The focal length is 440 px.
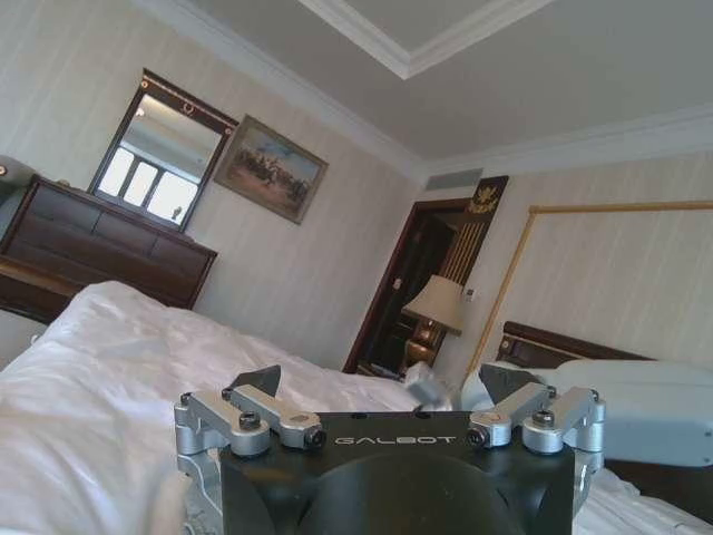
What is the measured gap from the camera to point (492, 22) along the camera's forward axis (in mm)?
2283

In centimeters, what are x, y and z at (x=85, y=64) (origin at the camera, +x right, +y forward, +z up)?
(-191.5, 304.0, 148.0)

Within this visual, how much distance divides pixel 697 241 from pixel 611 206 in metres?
0.519

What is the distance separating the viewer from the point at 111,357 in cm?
77.1

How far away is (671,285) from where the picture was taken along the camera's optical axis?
2016 mm

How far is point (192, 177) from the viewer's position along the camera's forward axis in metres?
3.393

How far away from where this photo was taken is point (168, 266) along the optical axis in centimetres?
297.6

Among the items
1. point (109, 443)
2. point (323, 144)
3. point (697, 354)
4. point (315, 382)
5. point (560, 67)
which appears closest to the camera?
point (109, 443)

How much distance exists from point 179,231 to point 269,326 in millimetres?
1064

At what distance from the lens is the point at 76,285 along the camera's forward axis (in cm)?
151.9

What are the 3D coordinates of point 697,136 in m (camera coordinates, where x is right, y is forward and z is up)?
(1.700, 2.184, 0.698)

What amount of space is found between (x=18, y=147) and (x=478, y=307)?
329.7cm

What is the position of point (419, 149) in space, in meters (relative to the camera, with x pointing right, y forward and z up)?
(0.561, 4.068, 1.162)

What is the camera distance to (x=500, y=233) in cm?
311.1

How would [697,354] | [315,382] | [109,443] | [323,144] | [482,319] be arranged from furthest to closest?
[323,144] > [482,319] > [697,354] > [315,382] > [109,443]

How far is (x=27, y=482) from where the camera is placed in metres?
0.346

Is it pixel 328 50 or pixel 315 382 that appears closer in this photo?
pixel 315 382

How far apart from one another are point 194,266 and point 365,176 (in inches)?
70.24

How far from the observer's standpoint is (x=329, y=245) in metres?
3.953

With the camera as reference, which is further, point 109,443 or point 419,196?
point 419,196

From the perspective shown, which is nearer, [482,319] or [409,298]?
[482,319]

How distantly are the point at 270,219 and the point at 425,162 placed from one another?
5.320 feet

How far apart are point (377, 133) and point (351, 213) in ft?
2.560
